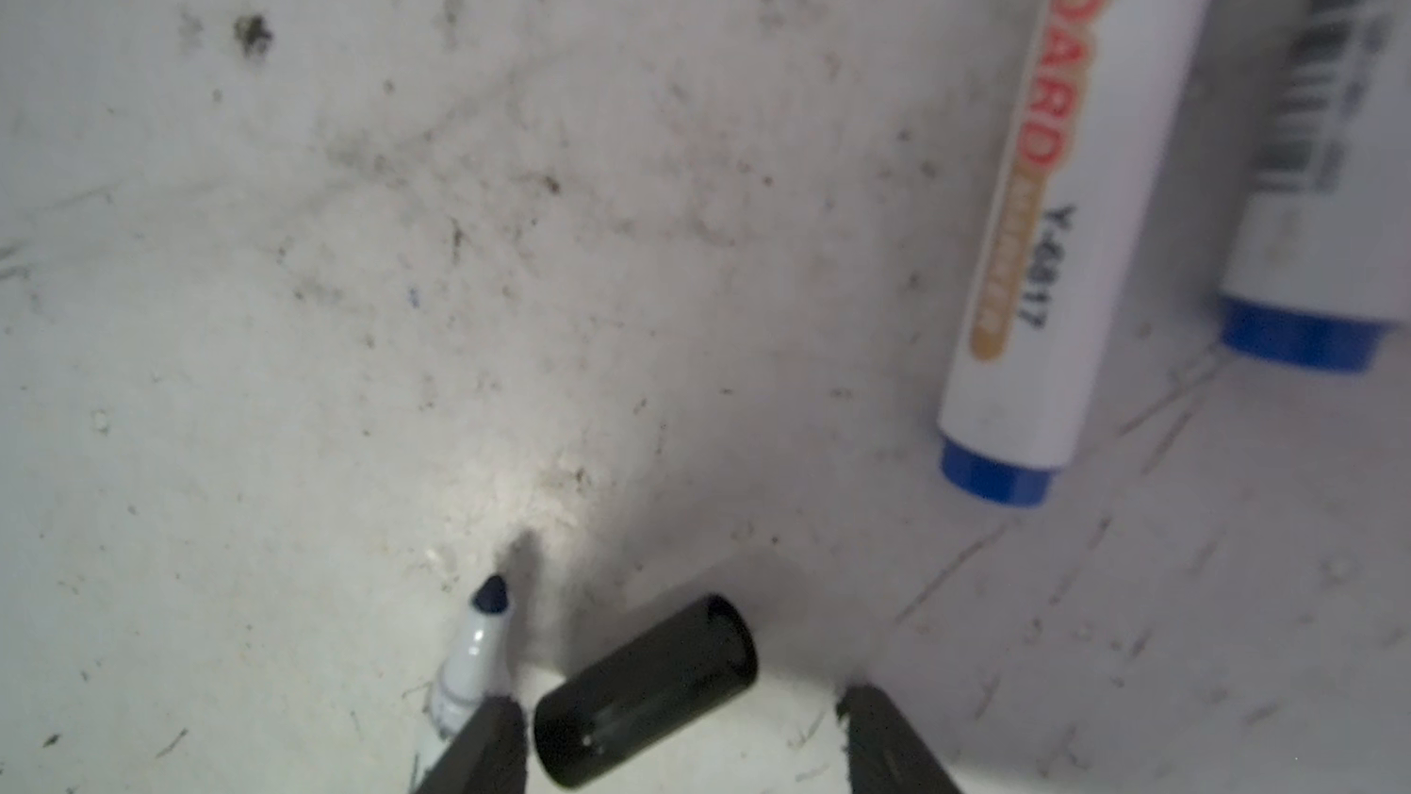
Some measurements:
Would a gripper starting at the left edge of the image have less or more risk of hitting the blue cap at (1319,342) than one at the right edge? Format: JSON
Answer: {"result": "less"}
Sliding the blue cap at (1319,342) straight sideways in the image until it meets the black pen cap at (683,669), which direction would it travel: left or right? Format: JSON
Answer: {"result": "left"}
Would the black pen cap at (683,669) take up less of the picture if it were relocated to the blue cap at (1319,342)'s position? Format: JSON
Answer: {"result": "no"}
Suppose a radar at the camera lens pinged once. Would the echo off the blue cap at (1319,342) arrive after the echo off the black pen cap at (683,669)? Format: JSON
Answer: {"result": "no"}
